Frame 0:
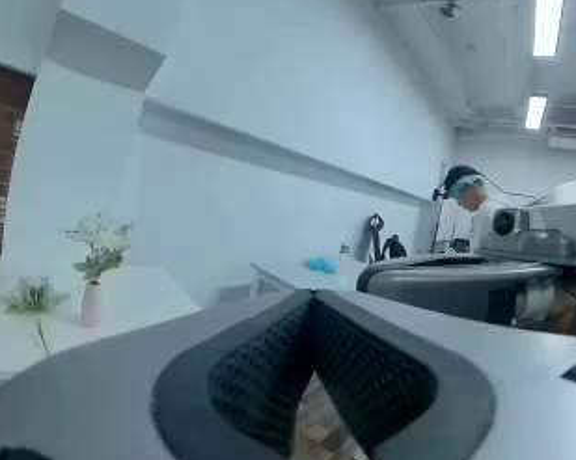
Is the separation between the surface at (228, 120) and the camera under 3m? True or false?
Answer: True
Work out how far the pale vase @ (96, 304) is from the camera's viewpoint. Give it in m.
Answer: Approx. 0.73m
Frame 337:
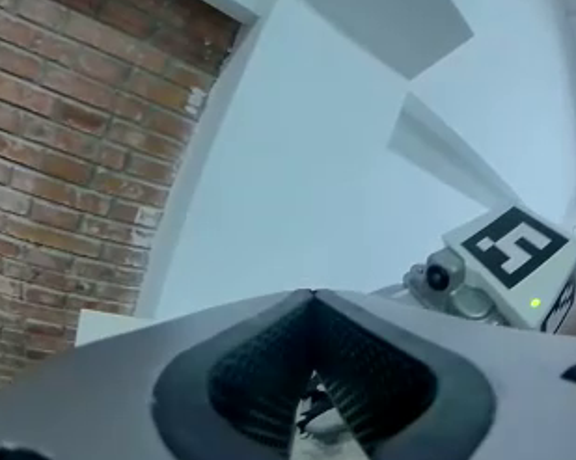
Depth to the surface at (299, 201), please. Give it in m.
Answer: Approx. 0.62m
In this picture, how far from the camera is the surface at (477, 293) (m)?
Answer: Approx. 0.15m
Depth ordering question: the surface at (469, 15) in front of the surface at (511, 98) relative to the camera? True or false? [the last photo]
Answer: True
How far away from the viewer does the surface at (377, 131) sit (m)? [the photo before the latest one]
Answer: Approx. 2.44m
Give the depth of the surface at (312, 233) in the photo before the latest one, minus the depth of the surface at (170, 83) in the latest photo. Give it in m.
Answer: 1.79m
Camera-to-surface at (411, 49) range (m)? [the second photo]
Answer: Approx. 0.52m
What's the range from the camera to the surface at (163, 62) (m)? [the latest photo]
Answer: Approx. 0.53m
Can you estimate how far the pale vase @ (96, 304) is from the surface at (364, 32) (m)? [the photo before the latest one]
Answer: Approx. 2.51m
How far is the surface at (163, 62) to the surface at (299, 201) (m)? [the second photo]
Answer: Approx. 0.44m
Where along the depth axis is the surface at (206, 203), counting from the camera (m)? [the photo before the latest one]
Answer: Approx. 1.58m
